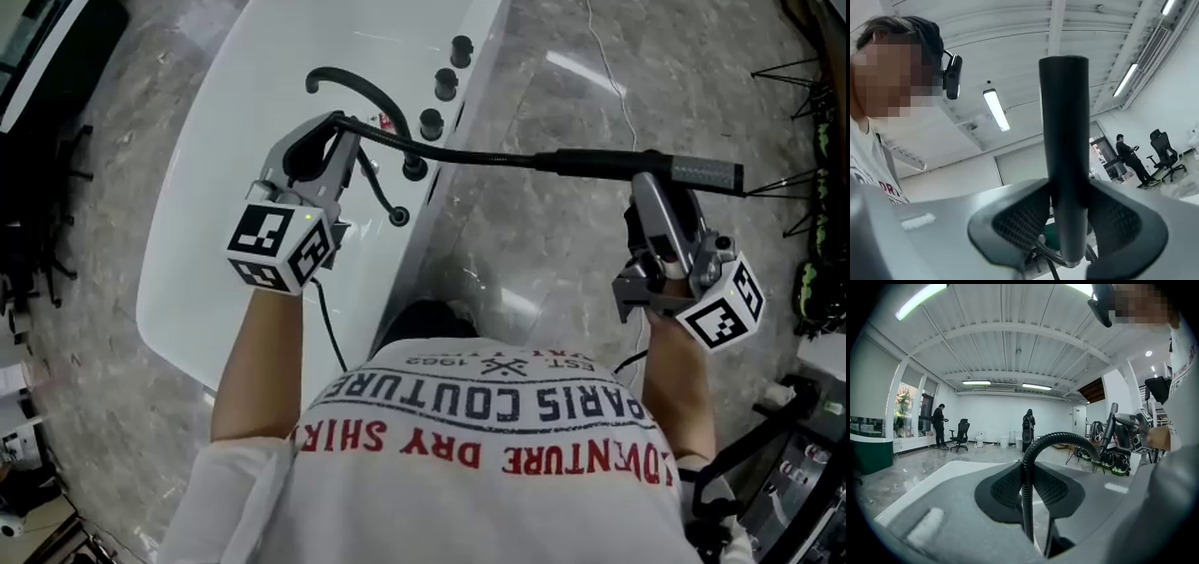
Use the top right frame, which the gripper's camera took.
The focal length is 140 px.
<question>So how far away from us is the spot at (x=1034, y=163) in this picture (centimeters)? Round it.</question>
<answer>391 cm.</answer>
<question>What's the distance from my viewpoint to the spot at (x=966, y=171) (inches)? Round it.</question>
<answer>152 in.</answer>
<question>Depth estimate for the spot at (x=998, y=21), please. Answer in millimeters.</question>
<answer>1296 mm.</answer>
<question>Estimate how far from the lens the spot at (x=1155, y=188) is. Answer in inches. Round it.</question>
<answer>84 in.</answer>
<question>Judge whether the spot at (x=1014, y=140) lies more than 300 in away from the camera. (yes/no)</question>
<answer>No.</answer>
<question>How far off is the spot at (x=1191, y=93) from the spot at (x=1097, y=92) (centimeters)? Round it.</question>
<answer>255 cm.</answer>
